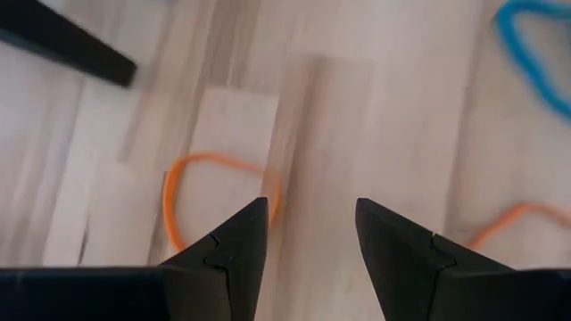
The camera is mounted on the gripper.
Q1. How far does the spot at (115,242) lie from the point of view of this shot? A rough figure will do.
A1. 16 cm

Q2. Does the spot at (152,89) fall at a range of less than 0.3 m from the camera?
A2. yes

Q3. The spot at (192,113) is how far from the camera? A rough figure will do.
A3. 16 cm

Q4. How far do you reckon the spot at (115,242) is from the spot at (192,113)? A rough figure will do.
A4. 8 cm

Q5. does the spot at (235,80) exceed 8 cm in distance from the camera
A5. yes

